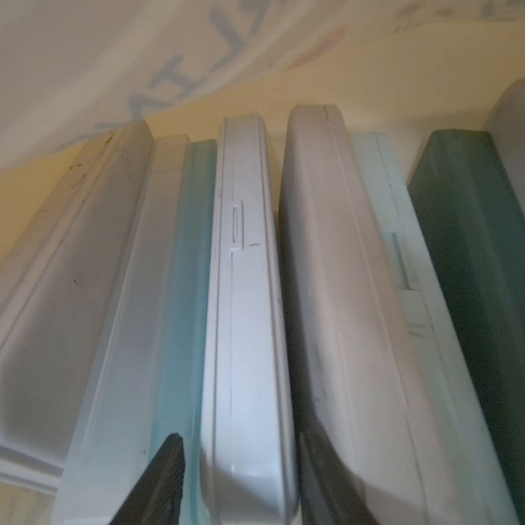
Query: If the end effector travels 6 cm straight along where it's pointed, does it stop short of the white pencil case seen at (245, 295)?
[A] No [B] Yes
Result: [A]
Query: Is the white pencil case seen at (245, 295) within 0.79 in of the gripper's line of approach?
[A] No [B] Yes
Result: [A]
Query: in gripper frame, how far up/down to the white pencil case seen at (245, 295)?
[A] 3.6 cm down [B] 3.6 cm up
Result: [B]
